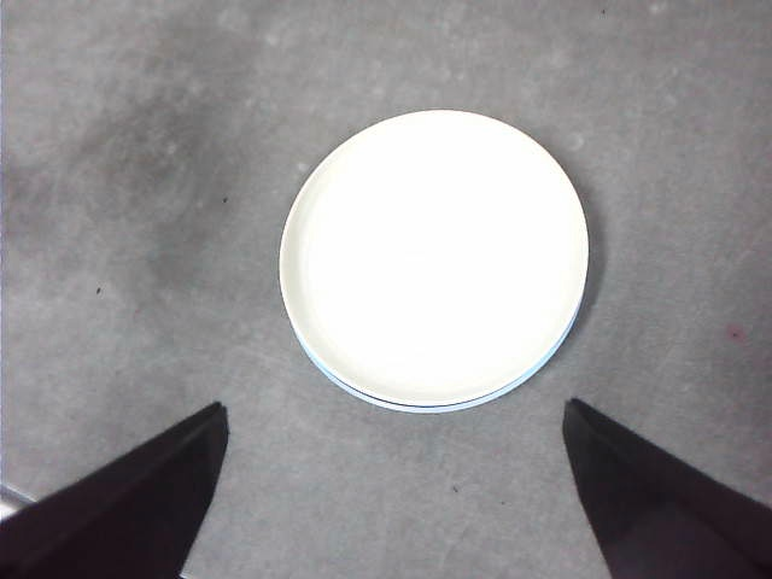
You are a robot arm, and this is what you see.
The fingertips would draw level with the white plate seen at (432,258) after a forward move of 0.26 m.
The side of the gripper that the white plate seen at (432,258) is on is the right.
